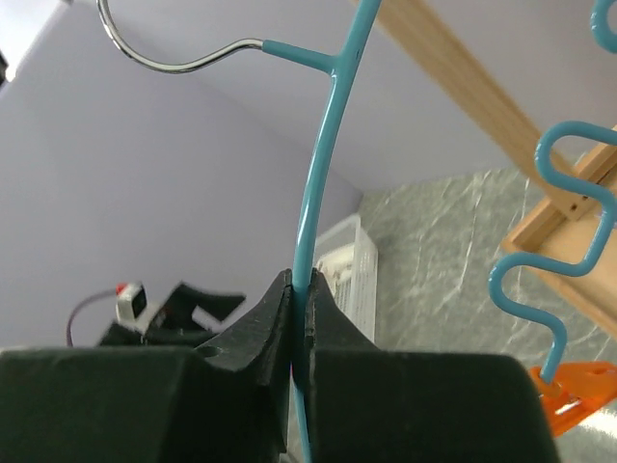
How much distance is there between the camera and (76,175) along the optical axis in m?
0.84

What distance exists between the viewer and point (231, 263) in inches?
39.36

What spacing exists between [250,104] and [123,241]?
463 millimetres

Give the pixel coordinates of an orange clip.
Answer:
(571, 401)

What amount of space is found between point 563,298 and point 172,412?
2.034 feet

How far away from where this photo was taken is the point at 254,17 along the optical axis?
2.274 ft

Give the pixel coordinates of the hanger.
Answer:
[318, 153]

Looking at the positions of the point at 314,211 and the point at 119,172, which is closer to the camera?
the point at 314,211

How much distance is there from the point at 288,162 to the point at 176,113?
1.052ft

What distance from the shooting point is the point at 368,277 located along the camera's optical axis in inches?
33.96

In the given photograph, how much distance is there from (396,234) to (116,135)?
0.71 metres

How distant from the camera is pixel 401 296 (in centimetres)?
80.4

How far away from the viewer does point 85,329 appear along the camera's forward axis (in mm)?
841

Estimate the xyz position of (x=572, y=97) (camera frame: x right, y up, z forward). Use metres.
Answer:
(0.373, 0.191, 0.545)

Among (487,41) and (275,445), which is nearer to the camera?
(275,445)

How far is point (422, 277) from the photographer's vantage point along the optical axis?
2.562ft

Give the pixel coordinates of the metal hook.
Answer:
[174, 68]

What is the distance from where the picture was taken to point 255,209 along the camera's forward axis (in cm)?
103.6

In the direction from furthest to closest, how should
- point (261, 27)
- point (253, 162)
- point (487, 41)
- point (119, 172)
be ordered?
point (253, 162)
point (119, 172)
point (261, 27)
point (487, 41)

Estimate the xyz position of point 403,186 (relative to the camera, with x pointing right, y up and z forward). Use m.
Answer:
(0.234, 0.114, 1.013)
